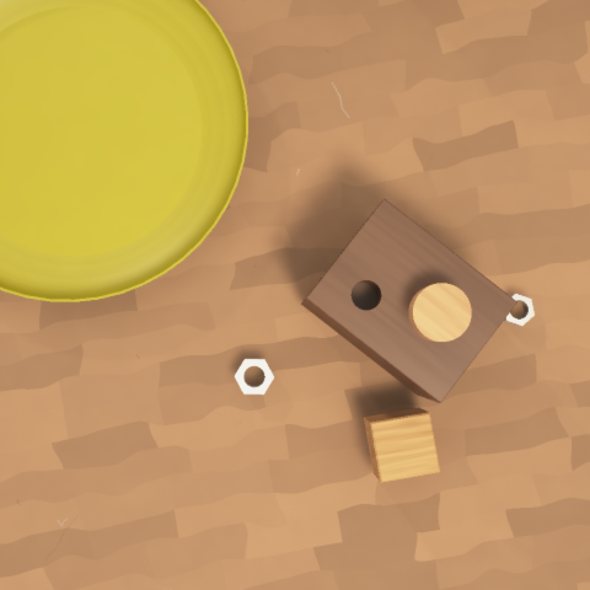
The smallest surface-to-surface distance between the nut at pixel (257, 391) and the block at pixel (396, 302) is 0.038 m.
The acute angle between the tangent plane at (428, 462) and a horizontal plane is 0 degrees.
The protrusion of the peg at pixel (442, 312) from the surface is 0.013 m.
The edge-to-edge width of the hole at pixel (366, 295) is 0.015 m.
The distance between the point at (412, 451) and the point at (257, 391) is 0.091 m.
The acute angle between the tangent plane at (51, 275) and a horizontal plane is 23 degrees.
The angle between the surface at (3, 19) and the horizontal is 17 degrees.
